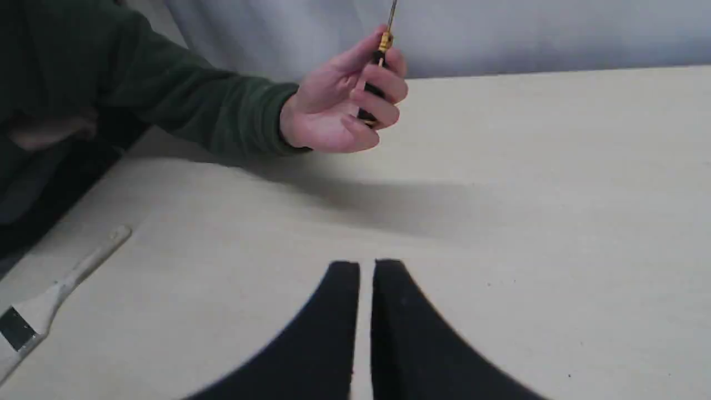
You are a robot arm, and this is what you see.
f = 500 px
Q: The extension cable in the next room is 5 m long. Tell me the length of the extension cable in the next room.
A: 5 m
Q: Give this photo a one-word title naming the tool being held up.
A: Screwdriver
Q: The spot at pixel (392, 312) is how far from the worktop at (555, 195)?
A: Somewhere around 45.9 centimeters.
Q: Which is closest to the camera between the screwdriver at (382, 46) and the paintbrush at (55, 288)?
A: the screwdriver
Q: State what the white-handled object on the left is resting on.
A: The pale tabletop
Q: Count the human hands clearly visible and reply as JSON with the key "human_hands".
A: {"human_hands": 1}
